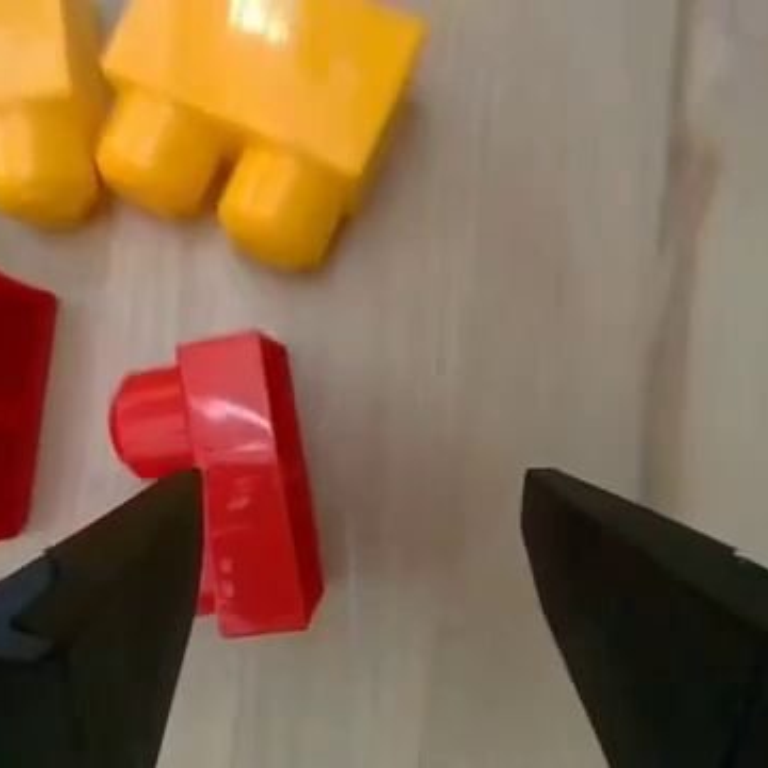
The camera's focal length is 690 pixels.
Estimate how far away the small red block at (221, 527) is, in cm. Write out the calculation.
Real size ≈ 6.1 cm
Edges: (190, 344), (240, 634)
Apparent size = √((240 - 190)² + (634 - 344)²) = 294 px
Depth = focal length · real size / apparent size = 690 · 6.1 / 294 = 14.3 cm
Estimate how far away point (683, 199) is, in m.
0.177
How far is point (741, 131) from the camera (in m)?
0.178
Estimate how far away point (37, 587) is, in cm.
6.6
